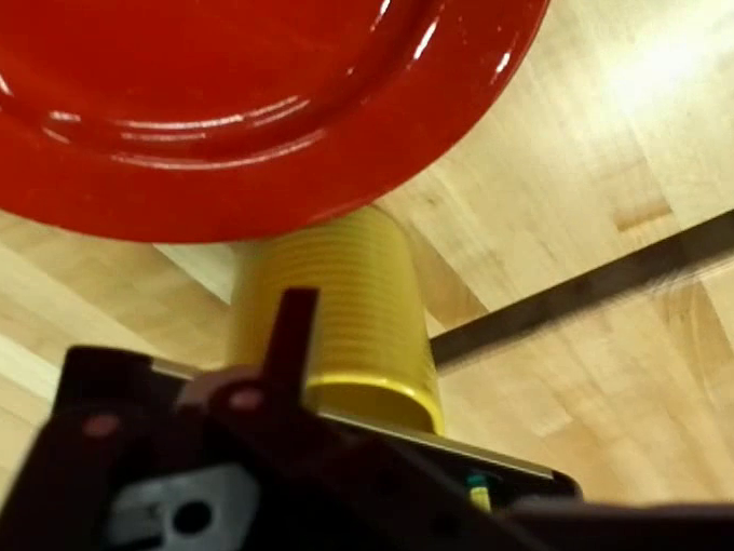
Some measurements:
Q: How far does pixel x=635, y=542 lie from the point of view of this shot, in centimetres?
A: 8.9 cm.
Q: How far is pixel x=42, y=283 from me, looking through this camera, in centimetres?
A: Close to 38.8 cm.
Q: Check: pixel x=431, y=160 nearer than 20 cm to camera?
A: nope
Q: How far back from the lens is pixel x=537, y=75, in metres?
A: Approximately 0.311 m.
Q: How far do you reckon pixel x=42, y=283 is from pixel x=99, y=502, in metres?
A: Best guess: 0.321 m.
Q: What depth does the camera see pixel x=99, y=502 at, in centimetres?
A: It's roughly 9.4 cm from the lens.
